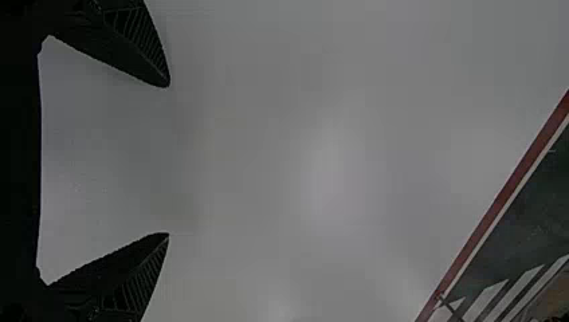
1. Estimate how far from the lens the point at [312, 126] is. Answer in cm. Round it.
24
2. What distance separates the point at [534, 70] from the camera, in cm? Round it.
33
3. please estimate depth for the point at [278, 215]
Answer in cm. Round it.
28
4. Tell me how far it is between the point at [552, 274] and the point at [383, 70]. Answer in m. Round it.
6.19
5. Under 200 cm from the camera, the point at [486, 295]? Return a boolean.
false
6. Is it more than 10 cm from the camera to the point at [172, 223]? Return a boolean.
true
